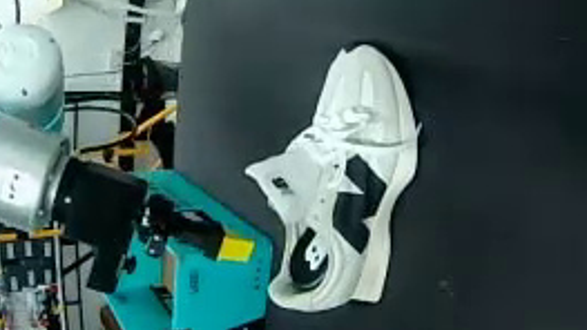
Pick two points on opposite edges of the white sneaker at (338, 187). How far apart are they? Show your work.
True size ≈ 23.1 cm
Edges: (321, 97), (361, 300)
Apparent size = √((361 - 321)² + (300 - 97)²) = 207 px
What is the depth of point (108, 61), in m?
3.226
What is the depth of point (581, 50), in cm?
29.6
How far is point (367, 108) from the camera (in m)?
0.449
